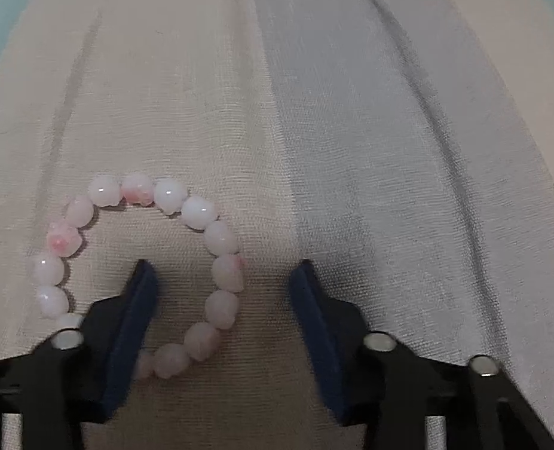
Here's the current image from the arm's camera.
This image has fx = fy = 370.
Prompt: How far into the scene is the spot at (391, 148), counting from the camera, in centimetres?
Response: 14 cm

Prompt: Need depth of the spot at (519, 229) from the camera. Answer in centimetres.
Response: 14 cm

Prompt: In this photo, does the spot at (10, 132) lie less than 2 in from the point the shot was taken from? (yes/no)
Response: No

